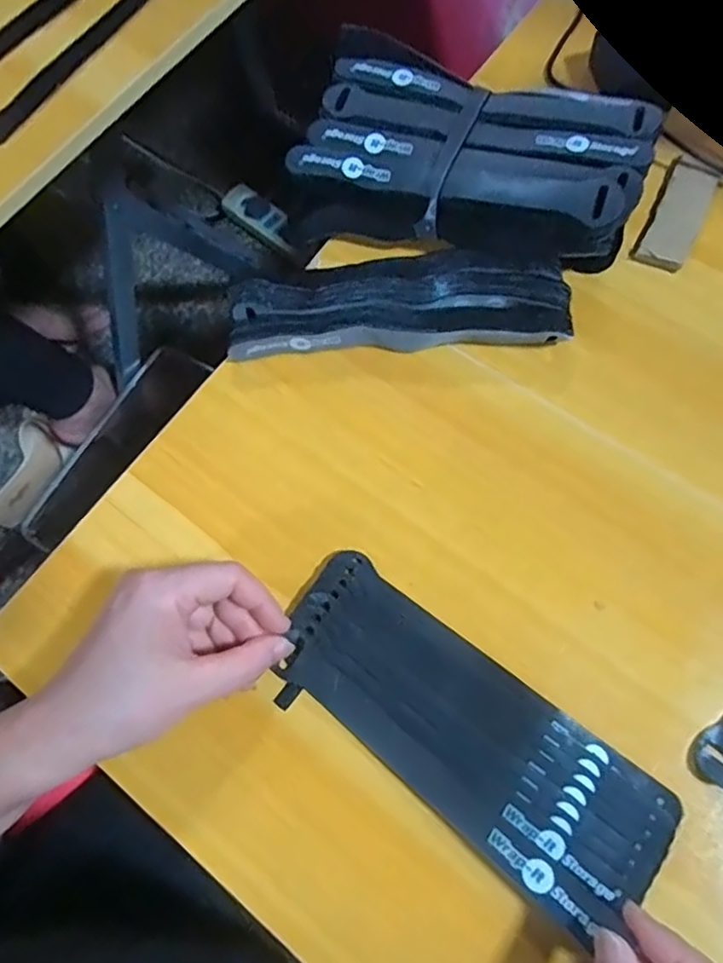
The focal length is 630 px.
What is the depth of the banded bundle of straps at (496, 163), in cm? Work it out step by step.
Edge pixels: (287, 151), (621, 238)
Real size ~ 21.8 cm
Apparent size = sqrt((621 - 287)**2 + (238 - 151)**2) = 345 px
Distance from the camera = focal length * real size / apparent size = 630 * 21.8 / 345 = 39.8 cm
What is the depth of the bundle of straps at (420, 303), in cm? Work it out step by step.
Edge pixels: (232, 310), (570, 293)
Real size ~ 20.6 cm
Apparent size = sqrt((570 - 232)**2 + (310 - 293)**2) = 338 px
Distance from the camera = focal length * real size / apparent size = 630 * 20.6 / 338 = 38.4 cm
